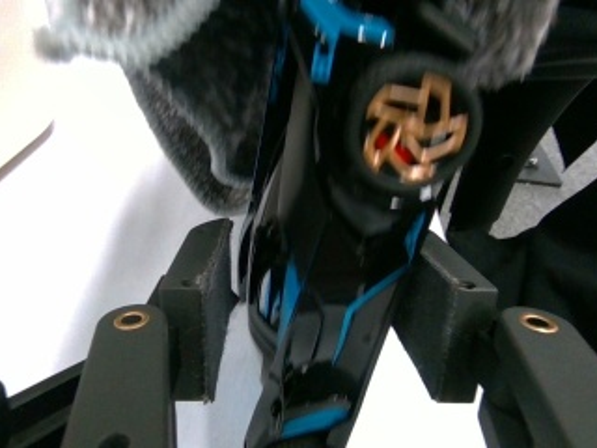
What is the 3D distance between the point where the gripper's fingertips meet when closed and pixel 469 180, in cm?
40.4

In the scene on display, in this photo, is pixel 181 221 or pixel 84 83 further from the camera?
pixel 84 83

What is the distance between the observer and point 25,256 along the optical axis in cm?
18.4

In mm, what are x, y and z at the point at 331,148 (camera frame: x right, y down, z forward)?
(5, -12, 62)

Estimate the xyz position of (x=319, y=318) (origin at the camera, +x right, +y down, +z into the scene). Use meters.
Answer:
(0.004, 0.018, 0.077)

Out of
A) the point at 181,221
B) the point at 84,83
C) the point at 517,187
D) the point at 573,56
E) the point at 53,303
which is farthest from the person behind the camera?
the point at 517,187

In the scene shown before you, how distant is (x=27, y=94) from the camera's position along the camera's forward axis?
208 millimetres

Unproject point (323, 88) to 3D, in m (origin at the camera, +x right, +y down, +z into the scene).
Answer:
(0.004, -0.020, 0.059)

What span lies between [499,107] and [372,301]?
0.377 m

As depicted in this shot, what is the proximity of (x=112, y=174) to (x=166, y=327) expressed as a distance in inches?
7.29

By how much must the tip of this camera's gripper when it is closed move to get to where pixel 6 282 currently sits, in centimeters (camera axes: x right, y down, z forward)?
(-13.5, 1.9, 6.1)

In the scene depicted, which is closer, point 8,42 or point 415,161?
point 415,161

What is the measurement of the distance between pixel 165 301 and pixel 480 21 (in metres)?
0.080

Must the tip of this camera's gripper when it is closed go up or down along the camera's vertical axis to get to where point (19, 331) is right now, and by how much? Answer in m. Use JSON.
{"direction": "down", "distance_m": 0.038}

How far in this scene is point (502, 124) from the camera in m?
0.403

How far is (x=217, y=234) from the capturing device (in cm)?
9.2

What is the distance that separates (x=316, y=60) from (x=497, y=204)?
0.486 metres

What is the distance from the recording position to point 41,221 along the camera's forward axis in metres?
0.198

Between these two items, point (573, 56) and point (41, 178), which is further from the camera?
point (573, 56)

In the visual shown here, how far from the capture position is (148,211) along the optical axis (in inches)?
8.30

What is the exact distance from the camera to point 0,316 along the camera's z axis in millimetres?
165

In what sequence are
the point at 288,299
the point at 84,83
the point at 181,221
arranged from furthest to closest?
the point at 84,83
the point at 181,221
the point at 288,299

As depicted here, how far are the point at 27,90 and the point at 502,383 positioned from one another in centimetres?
24.7

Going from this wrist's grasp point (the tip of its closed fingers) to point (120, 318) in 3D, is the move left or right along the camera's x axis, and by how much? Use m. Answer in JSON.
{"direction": "left", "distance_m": 0.032}

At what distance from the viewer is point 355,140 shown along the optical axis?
0.059 metres

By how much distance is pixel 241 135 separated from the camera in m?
0.111

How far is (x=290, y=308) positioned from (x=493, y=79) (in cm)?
6.6
